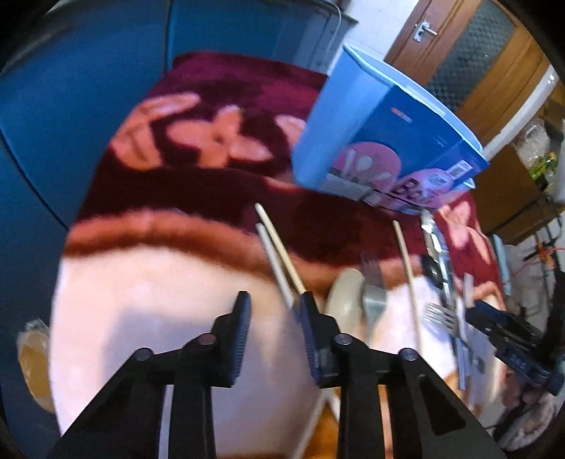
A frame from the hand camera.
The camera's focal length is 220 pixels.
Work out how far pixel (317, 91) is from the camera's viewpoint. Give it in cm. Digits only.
27.8
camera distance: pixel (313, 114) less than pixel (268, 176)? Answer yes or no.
yes
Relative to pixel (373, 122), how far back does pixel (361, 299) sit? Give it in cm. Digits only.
2.9
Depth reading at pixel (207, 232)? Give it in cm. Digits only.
13.6
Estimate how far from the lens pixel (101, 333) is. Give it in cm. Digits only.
9.1
